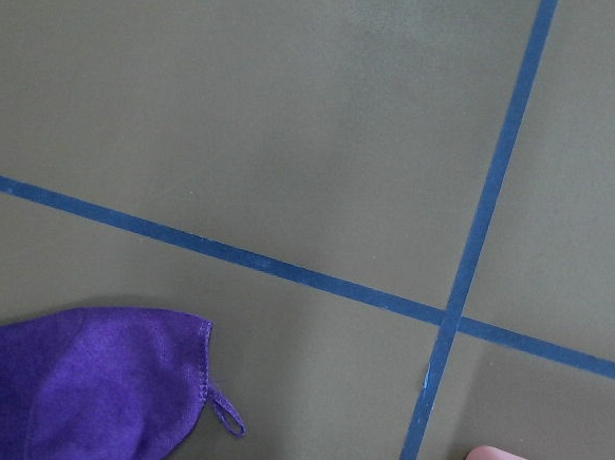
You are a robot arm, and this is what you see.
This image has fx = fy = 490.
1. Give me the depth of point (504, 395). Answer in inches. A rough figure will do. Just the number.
12
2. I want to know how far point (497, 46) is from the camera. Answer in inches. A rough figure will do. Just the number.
12
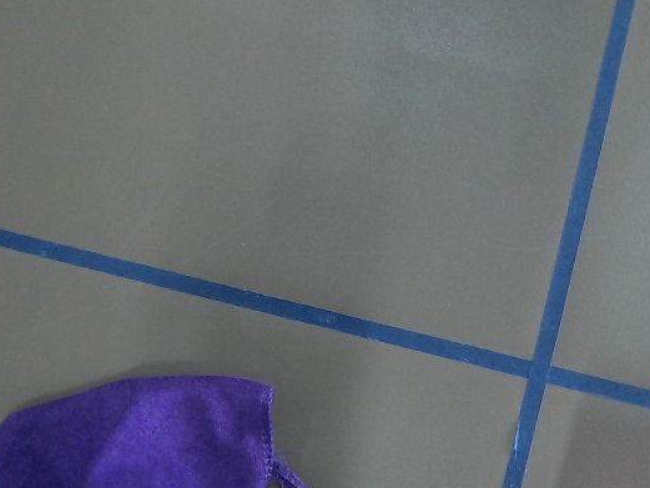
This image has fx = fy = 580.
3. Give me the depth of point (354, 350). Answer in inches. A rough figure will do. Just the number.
13
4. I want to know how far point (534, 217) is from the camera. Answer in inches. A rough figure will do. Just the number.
12
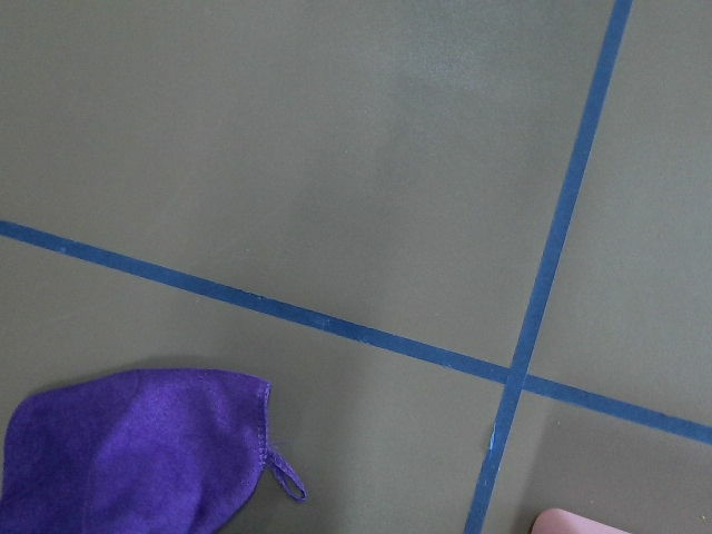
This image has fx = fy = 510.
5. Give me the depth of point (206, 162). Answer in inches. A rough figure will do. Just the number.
12
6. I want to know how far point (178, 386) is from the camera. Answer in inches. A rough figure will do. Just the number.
12
